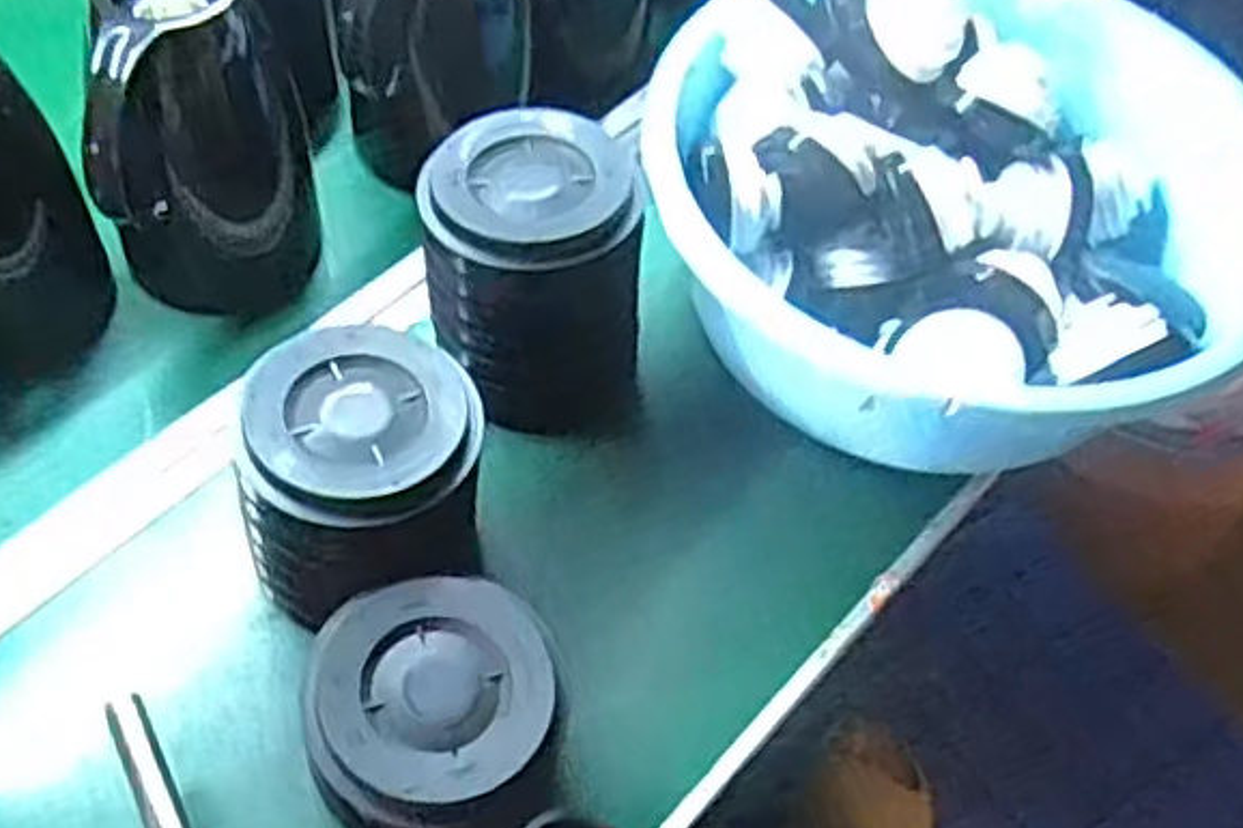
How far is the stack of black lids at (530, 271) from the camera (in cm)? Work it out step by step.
Opposite edges: (530, 107), (532, 435)
True span ≈ 19.2 cm
Span in pixels = sqrt((532 - 530)^2 + (435 - 107)^2) = 328 px
Focal length ≈ 1220 px
Depth = focal length * true span / span in pixels = 1220 * 19.2 / 328 = 71.4 cm
